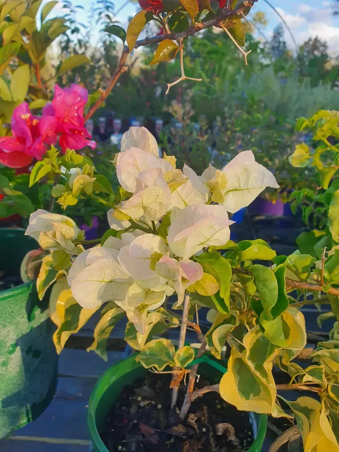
**Is the point at (x=19, y=207) nearer to the camera than the white flower cluster at pixel (x=147, y=208), or the other way round? Reply in plain English.**
Looks like the white flower cluster at pixel (x=147, y=208).

**Find the depth of the thorn on stem at pixel (x=182, y=70). Give it in centimetres. Round it. Reply in plain English.**
It's 37 cm away.

**Guess how far the brown stem at pixel (x=181, y=346) is from the lens. Give it in centimetres. Round it. Reply in plain English.**
It's 42 cm away.

**camera-to-point at (x=18, y=118) minus camera-to-point at (x=263, y=356)? Give it in centimetres. Round it. Reply in plain English.**
It's 10 cm deeper.

**Which one is farther, camera-wise: the point at (x=214, y=224) or the yellow-green leaf at pixel (x=66, y=314)? Reply in plain English.**
The yellow-green leaf at pixel (x=66, y=314), it's more distant.

**how far the brown stem at pixel (x=181, y=346) from the yellow-green leaf at pixel (x=66, y=314)
Give it in centimetres. Round it. Reply in plain English.**
They're about 10 cm apart.

**Give the 3D distance separating the white flower cluster at pixel (x=147, y=208) and the thorn on stem at pixel (x=182, y=70). Give it in centimetres. Round it. Reply in plain English.**
About 11 cm, straight-line.

**Estimate the real-world distance between the point at (x=214, y=224) and the point at (x=263, y=356). Give it in centimetres. Round it. Reply in plain English.**
Close to 12 cm.

